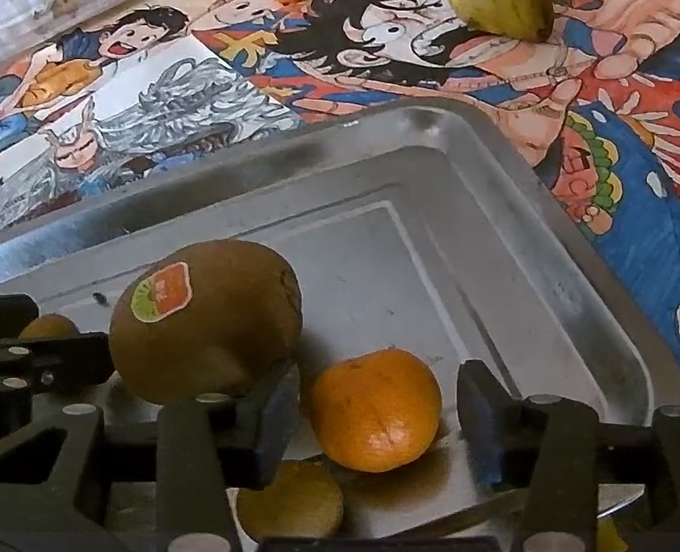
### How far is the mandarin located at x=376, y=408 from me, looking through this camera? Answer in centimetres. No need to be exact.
15 centimetres

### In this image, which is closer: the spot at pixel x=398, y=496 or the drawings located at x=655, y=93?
The spot at pixel x=398, y=496

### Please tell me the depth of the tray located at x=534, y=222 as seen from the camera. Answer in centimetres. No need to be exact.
21 centimetres

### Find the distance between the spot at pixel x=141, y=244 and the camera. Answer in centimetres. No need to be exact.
27 centimetres

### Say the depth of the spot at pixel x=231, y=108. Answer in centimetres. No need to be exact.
34 centimetres

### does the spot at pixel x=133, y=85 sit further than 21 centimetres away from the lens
Yes

